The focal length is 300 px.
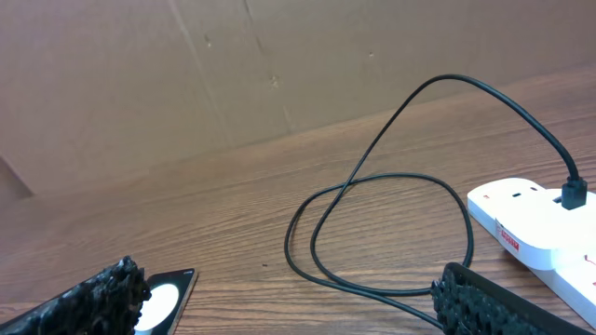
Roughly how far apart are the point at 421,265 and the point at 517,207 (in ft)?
0.31

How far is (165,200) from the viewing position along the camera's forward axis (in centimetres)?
57.2

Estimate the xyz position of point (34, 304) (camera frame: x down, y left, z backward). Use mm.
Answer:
(197, 370, -426)

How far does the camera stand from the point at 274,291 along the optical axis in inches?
12.25

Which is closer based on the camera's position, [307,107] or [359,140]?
[359,140]

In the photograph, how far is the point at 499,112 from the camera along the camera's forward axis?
1.509ft

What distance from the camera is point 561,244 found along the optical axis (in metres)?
0.20

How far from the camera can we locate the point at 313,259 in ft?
1.08

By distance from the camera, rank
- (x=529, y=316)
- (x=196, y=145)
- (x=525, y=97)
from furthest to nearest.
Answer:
(x=196, y=145) → (x=525, y=97) → (x=529, y=316)

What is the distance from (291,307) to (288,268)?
50 mm

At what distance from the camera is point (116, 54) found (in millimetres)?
624

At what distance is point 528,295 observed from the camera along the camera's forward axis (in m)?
0.23

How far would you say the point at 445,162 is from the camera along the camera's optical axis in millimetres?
399

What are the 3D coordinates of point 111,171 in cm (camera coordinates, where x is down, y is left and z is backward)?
(1.5, 48.4, -78.8)

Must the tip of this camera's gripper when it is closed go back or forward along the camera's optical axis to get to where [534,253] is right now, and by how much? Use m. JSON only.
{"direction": "forward", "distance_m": 0.120}

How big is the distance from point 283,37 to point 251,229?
0.36 metres

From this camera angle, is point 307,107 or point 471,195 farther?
point 307,107

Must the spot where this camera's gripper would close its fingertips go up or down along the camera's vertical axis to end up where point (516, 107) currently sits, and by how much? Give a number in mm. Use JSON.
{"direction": "up", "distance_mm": 78}

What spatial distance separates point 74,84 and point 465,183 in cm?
79.4

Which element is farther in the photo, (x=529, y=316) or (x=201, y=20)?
(x=201, y=20)

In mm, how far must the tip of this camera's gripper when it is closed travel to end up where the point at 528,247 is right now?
207

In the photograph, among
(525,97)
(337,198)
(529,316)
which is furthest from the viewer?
(525,97)

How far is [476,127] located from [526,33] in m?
0.20

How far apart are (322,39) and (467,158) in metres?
0.32

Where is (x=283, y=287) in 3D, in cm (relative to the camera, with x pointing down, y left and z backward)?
(12.5, 1.2, -31.2)

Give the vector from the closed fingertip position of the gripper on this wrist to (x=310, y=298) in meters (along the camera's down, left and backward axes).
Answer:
(0.093, -0.015, -0.196)

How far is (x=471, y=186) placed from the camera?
0.35 metres
